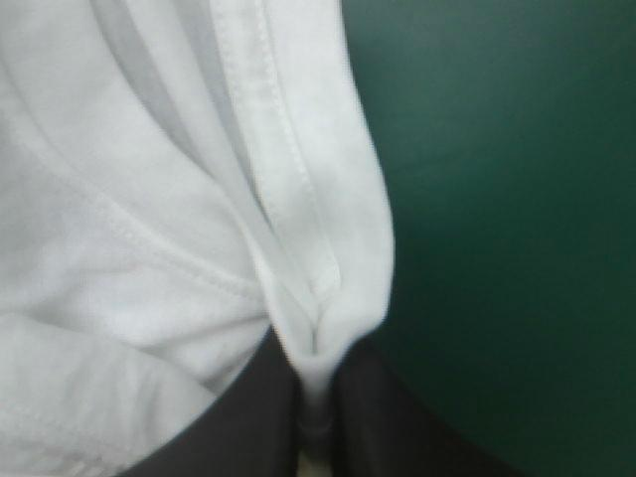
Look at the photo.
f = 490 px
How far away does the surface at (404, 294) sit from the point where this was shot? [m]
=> 0.112
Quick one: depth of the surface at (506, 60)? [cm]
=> 9.8
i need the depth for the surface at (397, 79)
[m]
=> 0.099
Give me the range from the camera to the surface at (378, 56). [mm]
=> 97
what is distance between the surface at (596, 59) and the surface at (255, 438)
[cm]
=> 9.4
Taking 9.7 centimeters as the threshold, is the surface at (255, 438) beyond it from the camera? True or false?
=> false
